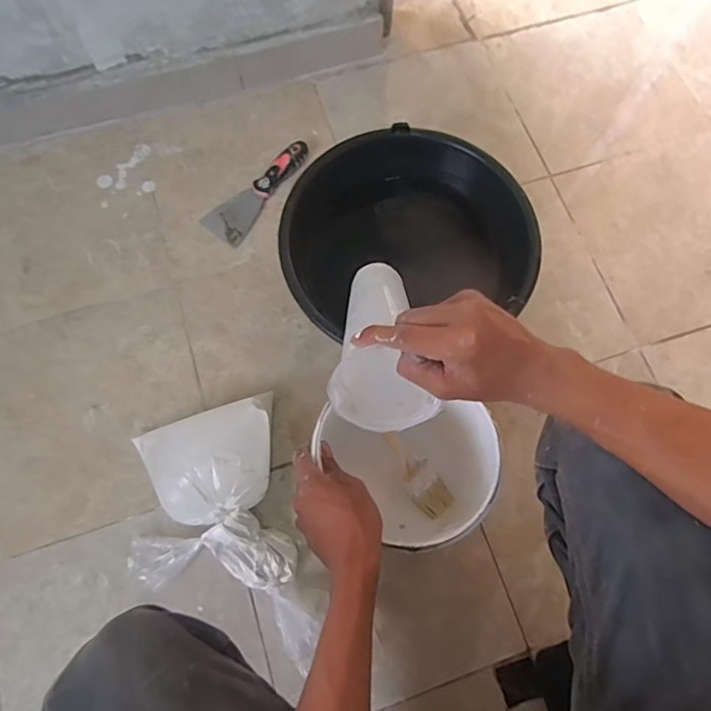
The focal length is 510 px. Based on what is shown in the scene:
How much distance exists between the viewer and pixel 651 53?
2.826 ft

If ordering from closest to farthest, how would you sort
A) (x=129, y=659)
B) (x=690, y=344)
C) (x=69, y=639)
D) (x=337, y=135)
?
1. (x=129, y=659)
2. (x=69, y=639)
3. (x=690, y=344)
4. (x=337, y=135)

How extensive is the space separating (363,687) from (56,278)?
0.658 m

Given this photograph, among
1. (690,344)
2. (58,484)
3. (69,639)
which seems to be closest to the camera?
(69,639)

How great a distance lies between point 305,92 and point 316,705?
2.705 feet

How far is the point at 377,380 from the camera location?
436 millimetres

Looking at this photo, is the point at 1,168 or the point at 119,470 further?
the point at 1,168

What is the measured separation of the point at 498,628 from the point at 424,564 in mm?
112

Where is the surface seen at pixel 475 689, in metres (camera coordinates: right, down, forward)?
(0.137, 0.383, 0.590)

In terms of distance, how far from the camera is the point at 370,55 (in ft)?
2.790

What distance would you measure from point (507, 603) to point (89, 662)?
1.517 ft

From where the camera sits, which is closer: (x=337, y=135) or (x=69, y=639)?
(x=69, y=639)

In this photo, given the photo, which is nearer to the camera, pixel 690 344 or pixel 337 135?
pixel 690 344

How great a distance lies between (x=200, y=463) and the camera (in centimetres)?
56.4

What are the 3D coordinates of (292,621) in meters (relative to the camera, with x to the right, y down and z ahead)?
(-0.071, 0.299, 0.578)

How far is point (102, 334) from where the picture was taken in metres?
0.706

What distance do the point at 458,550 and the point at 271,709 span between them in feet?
1.077

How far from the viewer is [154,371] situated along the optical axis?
2.264 feet

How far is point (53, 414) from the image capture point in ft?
2.175

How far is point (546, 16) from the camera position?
35.37 inches

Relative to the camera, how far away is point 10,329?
2.295ft

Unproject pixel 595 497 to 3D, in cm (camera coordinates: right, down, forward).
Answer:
(17.8, 10.5, 38.0)

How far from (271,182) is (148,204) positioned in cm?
18.6
